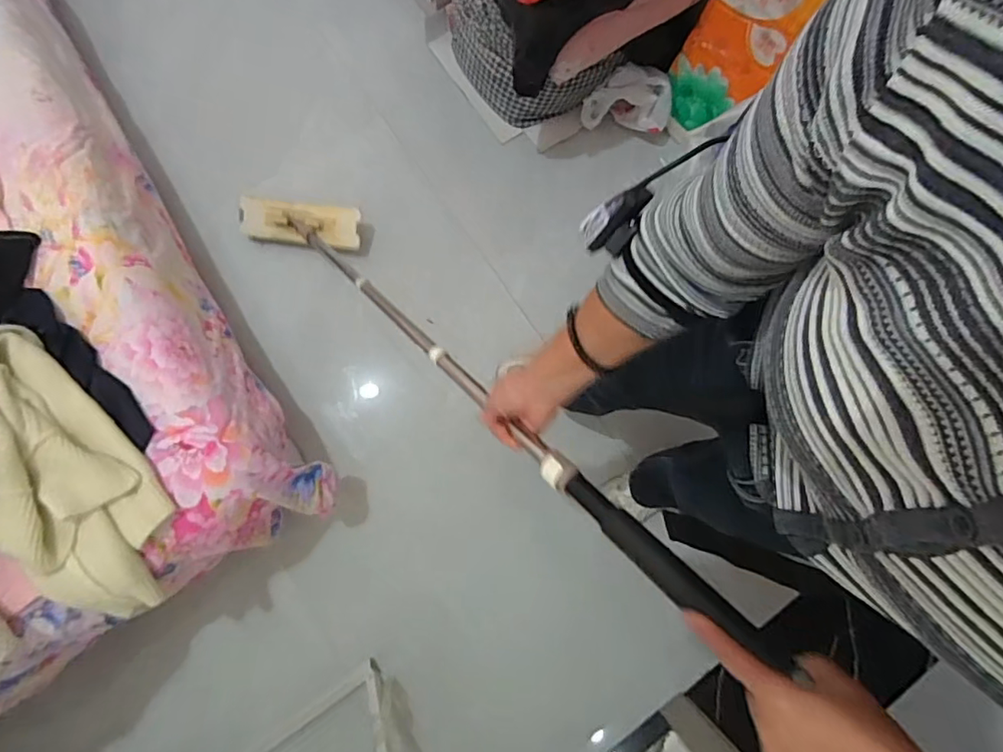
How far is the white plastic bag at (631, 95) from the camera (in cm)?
146.7
